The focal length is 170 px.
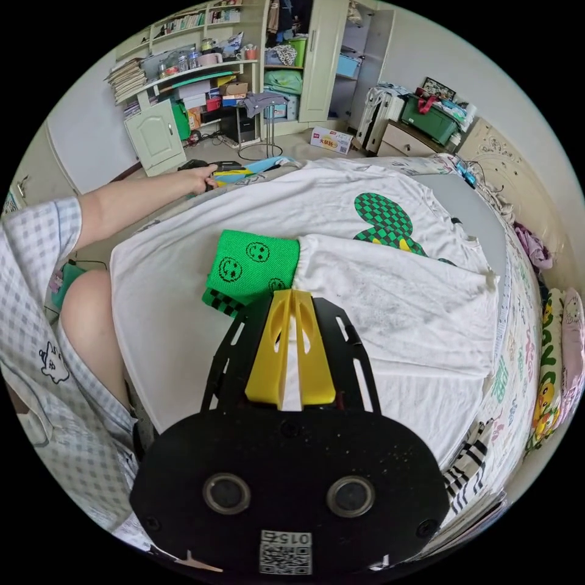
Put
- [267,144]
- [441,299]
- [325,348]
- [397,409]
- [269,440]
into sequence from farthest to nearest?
[267,144] → [441,299] → [397,409] → [325,348] → [269,440]

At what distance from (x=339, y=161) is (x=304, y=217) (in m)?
0.266

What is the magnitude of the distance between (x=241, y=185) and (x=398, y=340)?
1.157ft

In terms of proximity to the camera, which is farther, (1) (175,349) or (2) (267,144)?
(2) (267,144)

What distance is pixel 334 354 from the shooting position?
0.074 meters

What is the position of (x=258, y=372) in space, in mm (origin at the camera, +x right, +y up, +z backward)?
(-15, -32, -67)

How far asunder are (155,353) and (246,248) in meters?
0.154

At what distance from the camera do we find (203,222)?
0.717 feet

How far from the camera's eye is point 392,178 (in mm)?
324

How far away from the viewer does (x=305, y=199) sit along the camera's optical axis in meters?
0.251

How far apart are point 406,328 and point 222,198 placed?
323 mm

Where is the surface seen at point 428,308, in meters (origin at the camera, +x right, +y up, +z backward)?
(0.180, -0.017, -0.188)

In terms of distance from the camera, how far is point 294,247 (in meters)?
0.175

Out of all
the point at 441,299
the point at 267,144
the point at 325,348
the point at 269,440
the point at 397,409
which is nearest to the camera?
the point at 269,440

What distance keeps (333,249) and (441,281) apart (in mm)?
186

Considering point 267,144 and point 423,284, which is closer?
point 423,284

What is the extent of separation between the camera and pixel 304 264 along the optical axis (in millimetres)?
177

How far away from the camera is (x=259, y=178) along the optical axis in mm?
292

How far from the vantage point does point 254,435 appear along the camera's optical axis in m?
0.042

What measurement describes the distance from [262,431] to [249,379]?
0.078ft

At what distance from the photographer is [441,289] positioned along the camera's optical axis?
8.06 inches

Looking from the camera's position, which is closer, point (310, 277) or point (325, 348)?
point (325, 348)

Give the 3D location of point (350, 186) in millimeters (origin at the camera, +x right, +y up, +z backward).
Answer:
(107, 210, -282)
